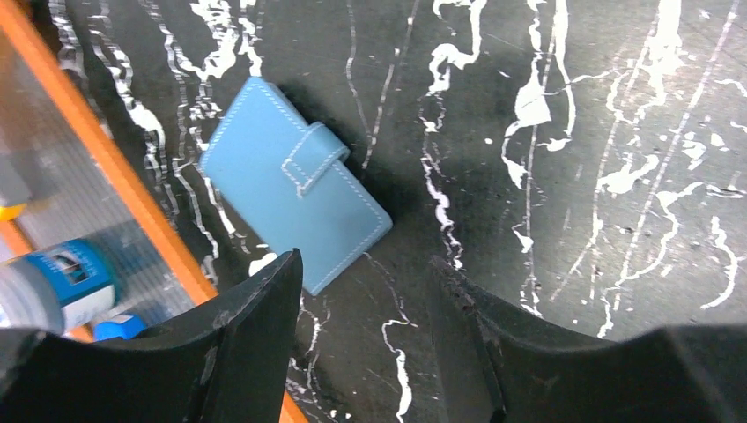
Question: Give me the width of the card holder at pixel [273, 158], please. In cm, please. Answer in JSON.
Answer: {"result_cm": 10}

